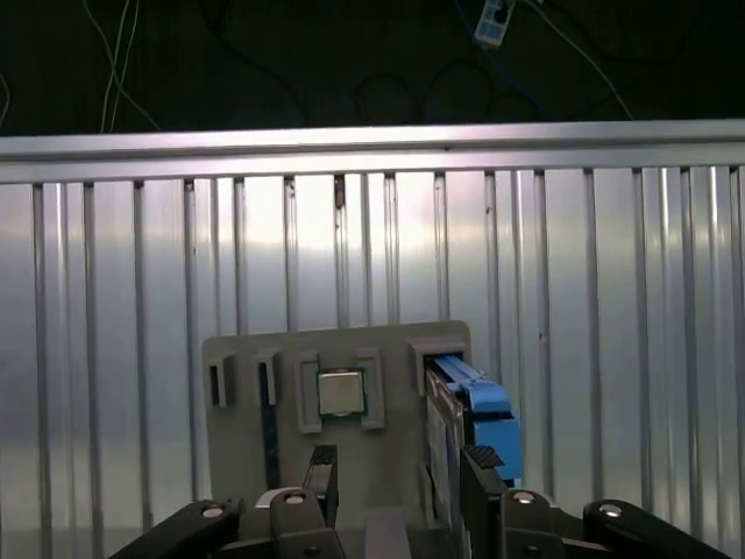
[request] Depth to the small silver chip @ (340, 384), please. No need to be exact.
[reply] The depth is 34 cm.
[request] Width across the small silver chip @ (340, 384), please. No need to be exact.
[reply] Best guess: 3 cm.
